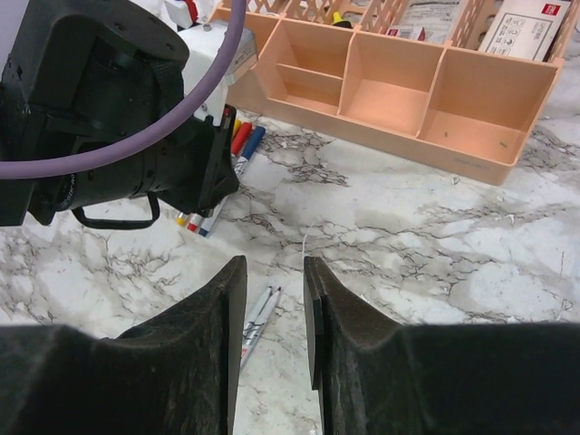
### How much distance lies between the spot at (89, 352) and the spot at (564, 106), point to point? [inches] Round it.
17 in

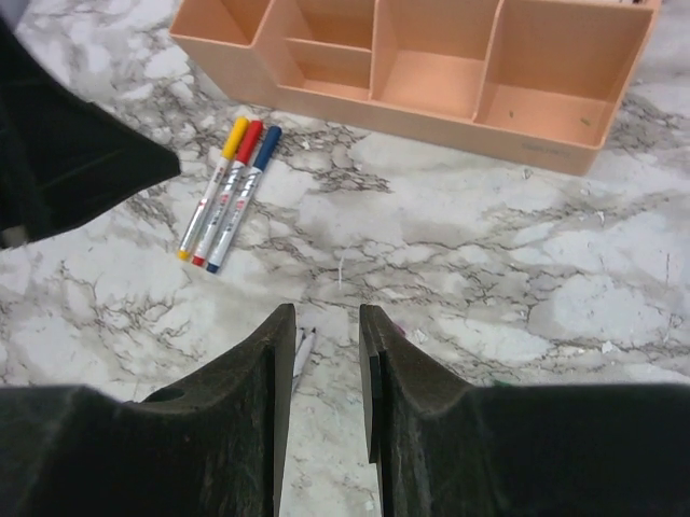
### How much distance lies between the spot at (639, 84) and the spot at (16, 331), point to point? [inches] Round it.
23 in

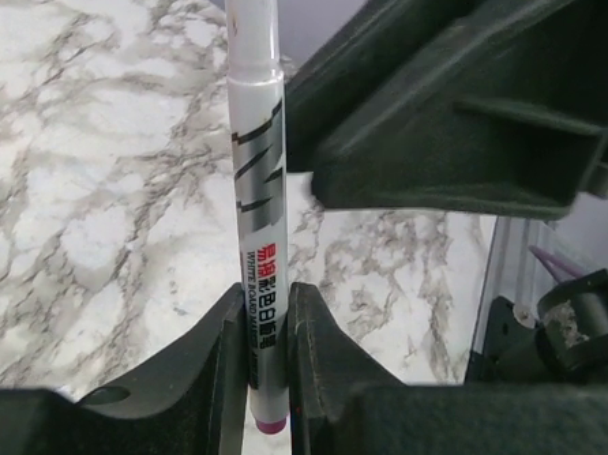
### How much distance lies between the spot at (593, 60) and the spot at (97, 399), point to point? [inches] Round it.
5 in

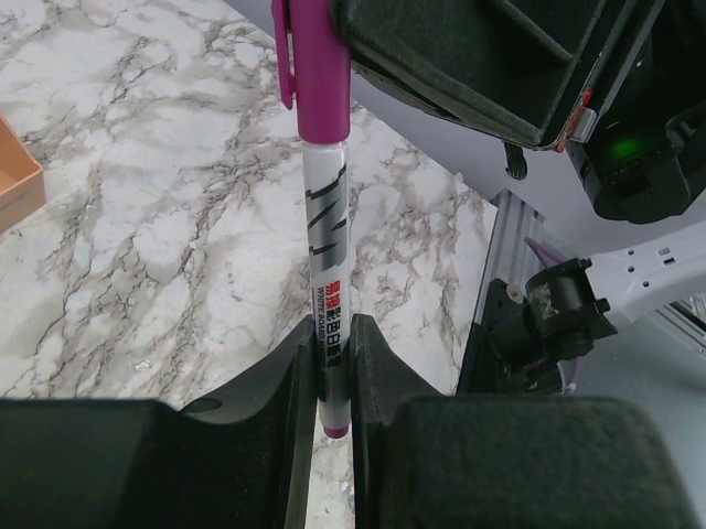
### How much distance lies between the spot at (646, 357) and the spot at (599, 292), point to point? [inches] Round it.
15 in

